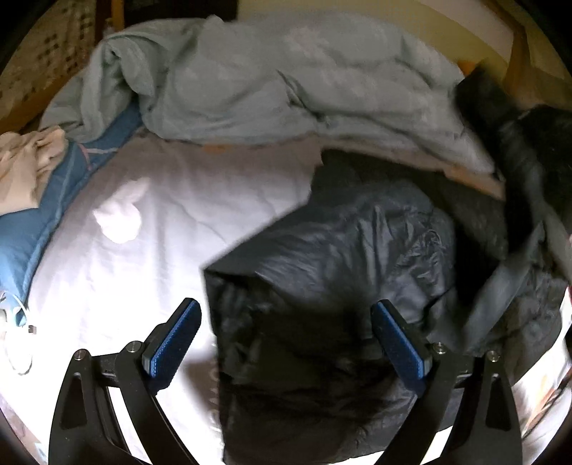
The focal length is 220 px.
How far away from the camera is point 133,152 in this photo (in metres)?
0.359

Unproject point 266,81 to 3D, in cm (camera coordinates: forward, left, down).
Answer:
(34.7, 3.6, -30.7)

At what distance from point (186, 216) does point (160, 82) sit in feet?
1.335

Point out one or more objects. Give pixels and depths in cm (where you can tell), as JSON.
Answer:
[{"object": "blue pillow", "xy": [21, 229]}, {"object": "crumpled pale grey-blue duvet", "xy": [286, 82], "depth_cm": 35.5}, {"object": "black puffer jacket", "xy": [340, 258]}, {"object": "white bed sheet", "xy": [161, 222], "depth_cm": 25.0}, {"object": "beige cloth", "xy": [21, 161]}]

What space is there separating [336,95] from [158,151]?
37.5 centimetres

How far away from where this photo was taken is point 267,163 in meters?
0.345

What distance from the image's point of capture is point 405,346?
7.0cm

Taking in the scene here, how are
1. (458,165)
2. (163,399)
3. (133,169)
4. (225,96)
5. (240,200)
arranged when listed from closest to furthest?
(163,399) → (240,200) → (133,169) → (225,96) → (458,165)

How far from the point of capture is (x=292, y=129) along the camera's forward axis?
38.5cm

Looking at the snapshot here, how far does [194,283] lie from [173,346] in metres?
0.139

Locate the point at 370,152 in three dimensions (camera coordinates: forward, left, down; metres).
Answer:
(0.410, -0.181, -0.181)

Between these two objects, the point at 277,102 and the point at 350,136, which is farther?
the point at 350,136

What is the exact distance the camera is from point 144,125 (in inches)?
16.56

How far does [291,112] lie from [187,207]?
27.3cm

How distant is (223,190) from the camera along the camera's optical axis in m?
0.295

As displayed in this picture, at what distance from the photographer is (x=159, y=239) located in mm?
234

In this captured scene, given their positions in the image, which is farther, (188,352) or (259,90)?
(259,90)

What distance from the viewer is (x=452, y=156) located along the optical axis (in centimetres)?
40.6
